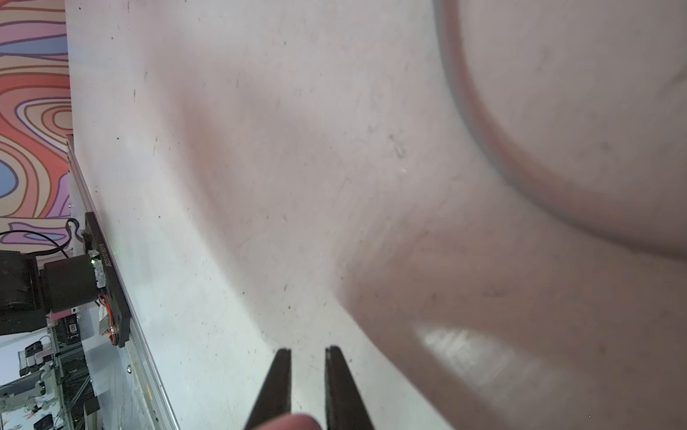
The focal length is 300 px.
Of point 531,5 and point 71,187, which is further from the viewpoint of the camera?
point 71,187

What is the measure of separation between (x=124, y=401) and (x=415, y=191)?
1.833 ft

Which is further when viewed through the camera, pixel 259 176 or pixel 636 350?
pixel 259 176

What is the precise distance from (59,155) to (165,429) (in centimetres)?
54.5

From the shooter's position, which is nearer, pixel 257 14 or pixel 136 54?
pixel 257 14

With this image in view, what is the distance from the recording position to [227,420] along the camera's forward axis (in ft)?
0.654

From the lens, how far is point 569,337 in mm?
73

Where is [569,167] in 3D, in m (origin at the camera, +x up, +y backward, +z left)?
(0.009, -0.066, -0.045)

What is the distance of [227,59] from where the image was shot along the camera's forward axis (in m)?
0.134

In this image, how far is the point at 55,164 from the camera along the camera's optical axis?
52.7 centimetres

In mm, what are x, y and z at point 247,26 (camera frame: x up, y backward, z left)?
(77, -120, 42)

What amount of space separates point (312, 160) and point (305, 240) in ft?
0.102

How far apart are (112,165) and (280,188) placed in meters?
0.301

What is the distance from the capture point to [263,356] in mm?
156

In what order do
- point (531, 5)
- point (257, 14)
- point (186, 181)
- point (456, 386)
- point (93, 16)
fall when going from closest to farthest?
point (531, 5) < point (456, 386) < point (257, 14) < point (186, 181) < point (93, 16)

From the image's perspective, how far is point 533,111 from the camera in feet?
0.222

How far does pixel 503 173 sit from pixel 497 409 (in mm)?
57

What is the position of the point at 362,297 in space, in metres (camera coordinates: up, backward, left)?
(-0.027, -0.107, -0.006)

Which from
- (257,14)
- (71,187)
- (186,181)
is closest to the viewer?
(257,14)

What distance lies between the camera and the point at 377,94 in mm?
88

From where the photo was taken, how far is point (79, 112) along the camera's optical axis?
0.397m

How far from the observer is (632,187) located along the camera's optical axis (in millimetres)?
61

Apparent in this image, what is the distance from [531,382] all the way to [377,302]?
0.140 feet
